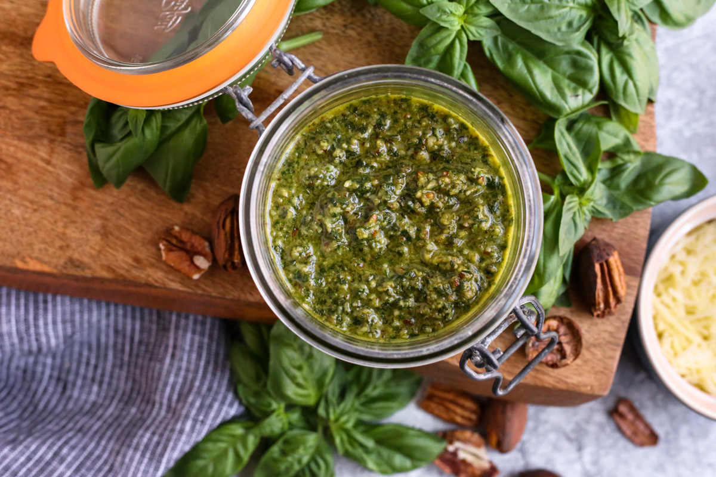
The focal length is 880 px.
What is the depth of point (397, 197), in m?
0.298
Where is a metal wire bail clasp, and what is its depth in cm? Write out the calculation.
Location: (247, 90)
Endpoints: (240, 114), (303, 62)
Apparent size = sqrt((303 - 240)^2 + (114 - 62)^2) = 82 px
Actual size ≈ 2.7 cm
Distance from the camera = focal length * actual size / apparent size = 880 * 2.7 / 82 = 29.0 cm
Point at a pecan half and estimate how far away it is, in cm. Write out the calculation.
Location: (601, 277)
Endpoints: (596, 238), (606, 315)
Apparent size = sqrt((606 - 596)^2 + (315 - 238)^2) = 78 px
Actual size ≈ 2.9 cm
Distance from the camera = focal length * actual size / apparent size = 880 * 2.9 / 78 = 32.7 cm
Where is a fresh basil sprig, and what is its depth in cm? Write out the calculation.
Location: (597, 189)
Endpoints: (527, 291), (637, 144)
Apparent size = sqrt((637 - 527)^2 + (291 - 144)^2) = 184 px
Actual size ≈ 7.0 cm
Distance from the camera = focal length * actual size / apparent size = 880 * 7.0 / 184 = 33.5 cm
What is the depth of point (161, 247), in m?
0.340
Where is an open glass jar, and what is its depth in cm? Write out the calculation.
Location: (518, 245)
Endpoints: (294, 99), (534, 362)
Apparent size = sqrt((534 - 294)^2 + (362 - 99)^2) = 356 px
Actual size ≈ 12.2 cm
Distance from the camera = focal length * actual size / apparent size = 880 * 12.2 / 356 = 30.2 cm
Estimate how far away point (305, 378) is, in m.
0.365
